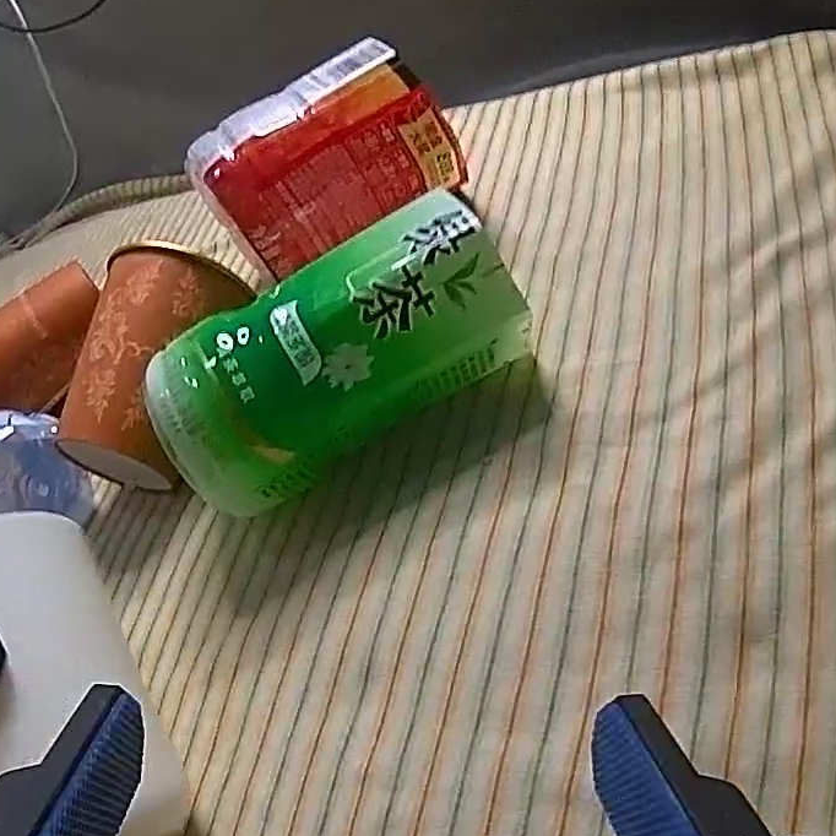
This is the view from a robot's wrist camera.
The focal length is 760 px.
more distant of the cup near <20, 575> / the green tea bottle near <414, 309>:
green tea bottle
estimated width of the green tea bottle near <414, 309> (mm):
56
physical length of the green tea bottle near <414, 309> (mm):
114
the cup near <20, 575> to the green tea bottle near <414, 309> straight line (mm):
133
